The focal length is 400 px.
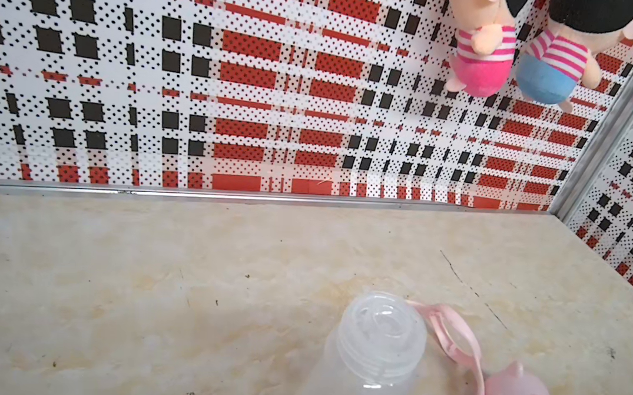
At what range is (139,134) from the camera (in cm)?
54.2

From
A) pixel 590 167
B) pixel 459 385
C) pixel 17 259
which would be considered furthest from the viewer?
pixel 590 167

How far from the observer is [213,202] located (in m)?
0.533

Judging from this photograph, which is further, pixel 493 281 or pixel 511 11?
pixel 493 281

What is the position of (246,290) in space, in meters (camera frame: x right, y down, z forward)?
(-0.070, 0.092, 0.415)

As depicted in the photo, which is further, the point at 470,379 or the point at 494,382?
the point at 470,379

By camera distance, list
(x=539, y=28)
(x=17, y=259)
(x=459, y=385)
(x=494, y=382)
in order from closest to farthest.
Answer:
1. (x=494, y=382)
2. (x=459, y=385)
3. (x=17, y=259)
4. (x=539, y=28)

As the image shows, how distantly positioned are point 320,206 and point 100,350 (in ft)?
1.162

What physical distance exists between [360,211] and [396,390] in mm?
402

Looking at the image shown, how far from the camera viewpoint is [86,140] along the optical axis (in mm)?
526

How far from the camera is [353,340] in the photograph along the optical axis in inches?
8.41

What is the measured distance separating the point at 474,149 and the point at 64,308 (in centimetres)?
63.8

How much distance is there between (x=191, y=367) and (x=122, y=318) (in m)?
0.076

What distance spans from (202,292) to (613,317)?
1.906ft

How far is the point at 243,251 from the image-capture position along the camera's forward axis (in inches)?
18.37

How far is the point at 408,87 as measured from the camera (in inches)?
24.01

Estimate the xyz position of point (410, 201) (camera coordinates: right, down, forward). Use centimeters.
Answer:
(17.5, 0.8, 71.4)

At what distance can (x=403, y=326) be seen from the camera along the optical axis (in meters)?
0.222

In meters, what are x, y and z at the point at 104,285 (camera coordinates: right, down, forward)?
(-0.190, 0.078, 0.385)

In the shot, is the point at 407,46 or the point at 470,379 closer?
the point at 470,379

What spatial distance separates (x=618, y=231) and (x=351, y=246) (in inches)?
23.21

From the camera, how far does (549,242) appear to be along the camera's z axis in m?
0.680

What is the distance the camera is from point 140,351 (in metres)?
0.333
